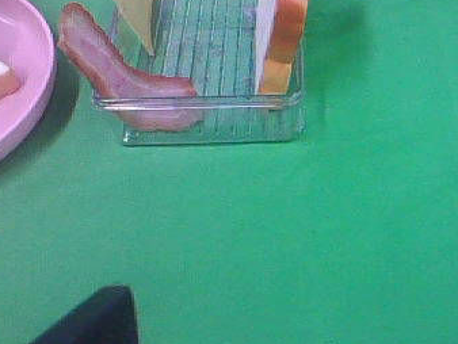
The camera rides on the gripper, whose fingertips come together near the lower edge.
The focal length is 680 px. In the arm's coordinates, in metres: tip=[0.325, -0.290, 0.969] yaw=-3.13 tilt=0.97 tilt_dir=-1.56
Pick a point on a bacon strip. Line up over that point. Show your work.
Bacon strip: at (83, 42)
Spot straight below the gripper: below the picture
Gap right in the picture ≈ -0.143 m
Gap up in the picture ≈ 0.252 m
Picture right, in the arm's axes = (cos(yaw), sin(yaw)) = (cos(-3.13), sin(-3.13)) = (-1.000, -0.012)
Picture up, in the arm's axes = (-sin(yaw), cos(yaw)) = (0.012, -1.000)
Move = gap right × picture right + gap up × picture up = -0.143 × (-1.000, -0.012) + 0.252 × (0.012, -1.000) = (0.146, -0.250) m
New position = tip + move = (0.325, -0.290) + (0.146, -0.250) = (0.471, -0.540) m
Distance to move = √(0.146² + (-0.250)²) = 0.290 m
Lined up before moving (within 0.02 m)? 0.290 ≥ 0.02, so no
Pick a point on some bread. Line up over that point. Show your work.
Bread: at (282, 4)
Spot straight below the gripper: below the picture
Gap right in the picture ≈ -0.021 m
Gap up in the picture ≈ 0.267 m
Picture right, in the arm's axes = (cos(yaw), sin(yaw)) = (cos(-3.13), sin(-3.13)) = (-1.000, -0.012)
Picture up, in the arm's axes = (-sin(yaw), cos(yaw)) = (0.012, -1.000)
Move = gap right × picture right + gap up × picture up = -0.021 × (-1.000, -0.012) + 0.267 × (0.012, -1.000) = (0.024, -0.267) m
New position = tip + move = (0.325, -0.290) + (0.024, -0.267) = (0.349, -0.557) m
Distance to move = √(0.024² + (-0.267)²) = 0.268 m
Lined up before moving (within 0.02 m)? 0.268 ≥ 0.02, so no
